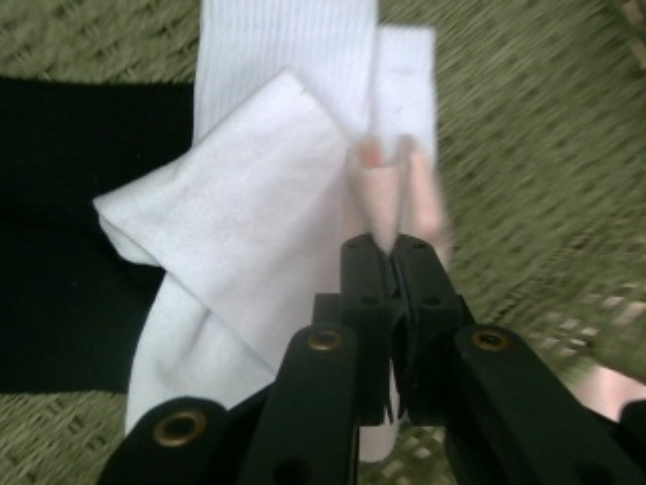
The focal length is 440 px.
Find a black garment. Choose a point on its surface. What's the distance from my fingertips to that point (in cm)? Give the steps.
Where the fingertips would meet: at (378, 271), depth ~ 11.4 cm
Black garment: at (33, 302), depth ~ 15.4 cm
Ahead = object depth - fingertip depth = 15.4 - 11.4 = 4.0 cm
Right of the fingertips ~ -11.9 cm
Down from the fingertips ~ 1.4 cm
Distance = sqrt(ahead**2 + right**2 + down**2) = sqrt(4.0**2 + (-11.9)**2 + 1.4**2) = 12.6 cm
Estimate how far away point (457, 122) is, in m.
0.21
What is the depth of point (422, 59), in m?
0.19
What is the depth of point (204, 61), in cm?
17.0
